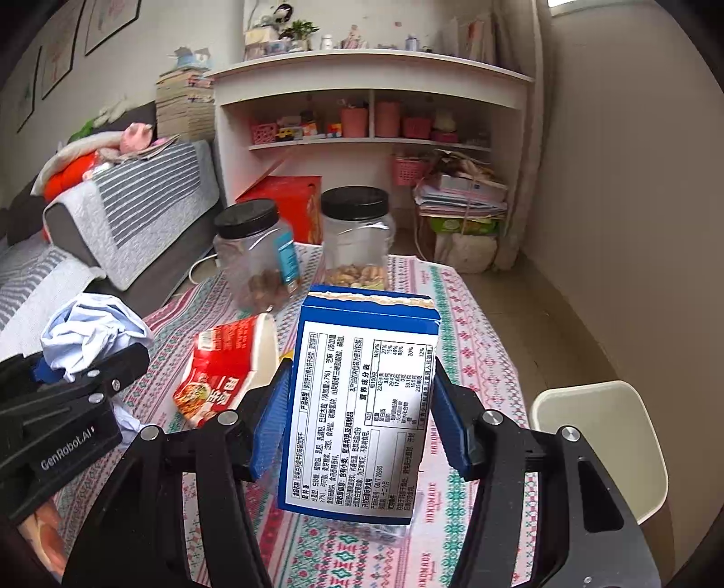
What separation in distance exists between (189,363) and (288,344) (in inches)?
5.46

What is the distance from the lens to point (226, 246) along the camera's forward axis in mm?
336

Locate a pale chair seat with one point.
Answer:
(602, 443)

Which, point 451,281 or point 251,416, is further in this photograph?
point 451,281

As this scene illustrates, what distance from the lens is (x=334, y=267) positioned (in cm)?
38.2

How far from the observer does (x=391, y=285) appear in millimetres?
466

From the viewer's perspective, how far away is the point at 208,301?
45.0 cm

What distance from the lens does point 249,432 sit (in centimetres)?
6.9

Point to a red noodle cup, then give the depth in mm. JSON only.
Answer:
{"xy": [226, 367], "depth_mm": 249}

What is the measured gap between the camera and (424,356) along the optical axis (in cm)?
10.3

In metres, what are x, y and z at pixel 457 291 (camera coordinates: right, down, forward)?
(0.161, -0.007, 0.453)

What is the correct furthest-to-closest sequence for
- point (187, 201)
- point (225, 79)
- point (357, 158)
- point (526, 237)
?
point (357, 158) > point (526, 237) > point (187, 201) > point (225, 79)

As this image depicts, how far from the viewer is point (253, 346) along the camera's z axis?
0.249 meters

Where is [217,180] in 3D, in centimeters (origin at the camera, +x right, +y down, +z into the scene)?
(-63.3, -50.5, 101.7)

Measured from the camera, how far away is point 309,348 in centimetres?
10.5

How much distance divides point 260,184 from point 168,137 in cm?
44.2

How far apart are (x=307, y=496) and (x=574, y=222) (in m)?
0.926

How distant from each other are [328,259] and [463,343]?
8.61 inches

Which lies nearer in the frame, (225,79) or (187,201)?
(225,79)

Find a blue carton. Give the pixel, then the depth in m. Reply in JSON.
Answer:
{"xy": [357, 407], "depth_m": 0.096}
